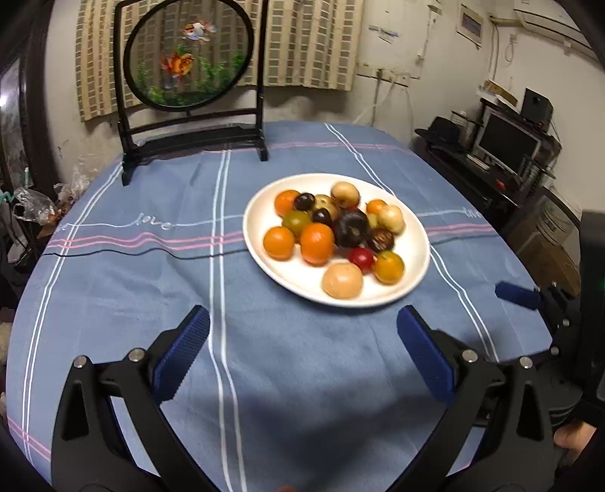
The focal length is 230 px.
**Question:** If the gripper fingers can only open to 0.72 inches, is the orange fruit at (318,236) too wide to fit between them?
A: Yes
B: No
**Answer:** A

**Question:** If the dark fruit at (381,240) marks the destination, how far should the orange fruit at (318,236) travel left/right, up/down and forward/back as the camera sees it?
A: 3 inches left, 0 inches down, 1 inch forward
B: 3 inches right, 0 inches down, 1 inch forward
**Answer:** B

